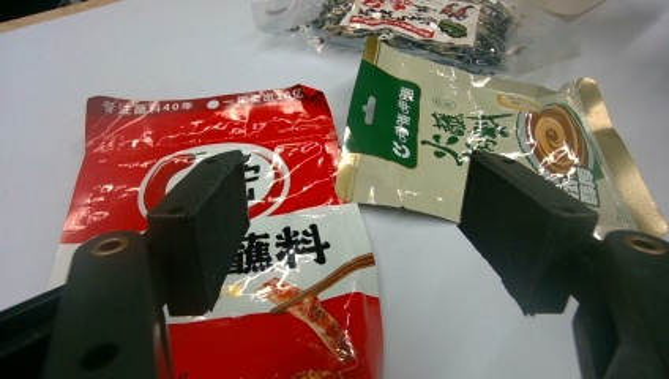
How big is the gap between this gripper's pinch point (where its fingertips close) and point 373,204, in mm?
92

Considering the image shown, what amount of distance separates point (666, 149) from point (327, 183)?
0.244 m

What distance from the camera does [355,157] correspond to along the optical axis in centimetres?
20.4

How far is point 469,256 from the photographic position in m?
0.182

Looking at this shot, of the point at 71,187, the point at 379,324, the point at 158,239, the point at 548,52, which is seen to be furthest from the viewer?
the point at 548,52

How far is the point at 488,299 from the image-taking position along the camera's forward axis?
16.8 centimetres

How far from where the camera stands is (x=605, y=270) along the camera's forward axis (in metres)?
0.066

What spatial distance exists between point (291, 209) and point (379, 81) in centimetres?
10.9

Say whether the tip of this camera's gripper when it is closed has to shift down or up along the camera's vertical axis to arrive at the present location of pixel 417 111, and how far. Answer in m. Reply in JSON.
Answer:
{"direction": "up", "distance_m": 0.049}

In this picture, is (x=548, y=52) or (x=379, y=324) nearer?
(x=379, y=324)

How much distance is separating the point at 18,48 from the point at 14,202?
19.0 centimetres

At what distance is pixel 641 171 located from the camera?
0.746 ft

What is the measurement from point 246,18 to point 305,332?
31.8 cm

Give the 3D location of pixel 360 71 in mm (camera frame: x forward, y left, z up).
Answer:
(230, -17, 79)

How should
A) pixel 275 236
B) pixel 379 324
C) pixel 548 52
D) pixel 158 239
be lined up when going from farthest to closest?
pixel 548 52
pixel 275 236
pixel 379 324
pixel 158 239

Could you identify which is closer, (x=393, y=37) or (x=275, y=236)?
(x=275, y=236)

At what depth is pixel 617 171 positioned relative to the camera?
0.667 ft

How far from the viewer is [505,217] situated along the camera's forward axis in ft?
0.286

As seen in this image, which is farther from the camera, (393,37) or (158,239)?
(393,37)

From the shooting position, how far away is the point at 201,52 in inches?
11.82

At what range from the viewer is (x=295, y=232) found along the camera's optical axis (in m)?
0.180

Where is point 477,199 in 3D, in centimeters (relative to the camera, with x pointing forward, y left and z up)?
(10.0, -4.2, -0.3)

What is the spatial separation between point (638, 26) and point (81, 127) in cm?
52.9

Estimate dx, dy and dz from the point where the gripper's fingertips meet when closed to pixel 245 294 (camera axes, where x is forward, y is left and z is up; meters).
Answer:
(0.045, 0.044, -0.051)

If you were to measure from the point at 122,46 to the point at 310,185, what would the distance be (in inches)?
9.36

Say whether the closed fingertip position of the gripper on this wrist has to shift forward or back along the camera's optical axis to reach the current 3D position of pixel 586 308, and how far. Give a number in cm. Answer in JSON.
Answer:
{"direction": "back", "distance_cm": 4.0}

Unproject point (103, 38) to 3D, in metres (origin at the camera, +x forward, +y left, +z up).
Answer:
(0.312, 0.212, 0.139)
